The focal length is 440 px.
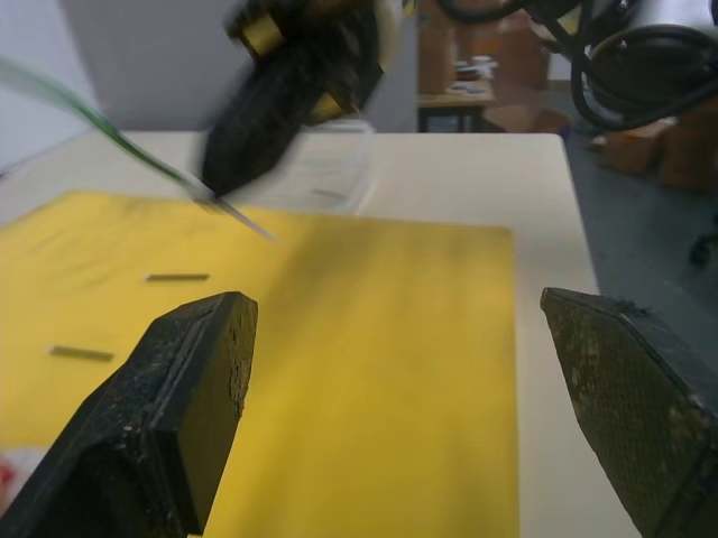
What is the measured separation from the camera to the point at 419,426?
217 millimetres

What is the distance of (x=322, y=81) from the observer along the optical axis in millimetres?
173

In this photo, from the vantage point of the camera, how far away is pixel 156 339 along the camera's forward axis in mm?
70

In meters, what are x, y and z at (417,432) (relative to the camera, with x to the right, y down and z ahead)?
(0.028, 0.076, 0.215)

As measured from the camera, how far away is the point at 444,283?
0.31 meters

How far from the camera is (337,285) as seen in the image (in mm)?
315

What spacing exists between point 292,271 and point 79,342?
5.80 inches

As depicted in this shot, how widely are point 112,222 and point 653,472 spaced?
0.47 meters

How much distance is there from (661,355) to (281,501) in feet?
0.56

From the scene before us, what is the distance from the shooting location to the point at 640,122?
0.797ft

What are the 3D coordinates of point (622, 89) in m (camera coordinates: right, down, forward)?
(0.142, -0.101, 0.239)

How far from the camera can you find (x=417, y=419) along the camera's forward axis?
221 millimetres

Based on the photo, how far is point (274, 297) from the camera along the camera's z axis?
30.8cm

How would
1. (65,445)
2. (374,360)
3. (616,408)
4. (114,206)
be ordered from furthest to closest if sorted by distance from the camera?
(114,206) > (374,360) > (616,408) > (65,445)

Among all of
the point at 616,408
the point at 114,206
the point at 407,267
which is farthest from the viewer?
the point at 114,206

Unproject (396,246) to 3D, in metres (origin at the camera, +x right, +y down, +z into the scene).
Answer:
(0.028, -0.023, 0.352)

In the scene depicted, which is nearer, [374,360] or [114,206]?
[374,360]

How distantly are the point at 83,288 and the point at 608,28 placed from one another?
1.274 feet

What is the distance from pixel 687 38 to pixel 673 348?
0.750 ft

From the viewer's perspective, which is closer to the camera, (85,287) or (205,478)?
(205,478)

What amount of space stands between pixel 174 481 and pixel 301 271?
0.28 metres

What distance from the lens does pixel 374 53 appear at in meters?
0.18
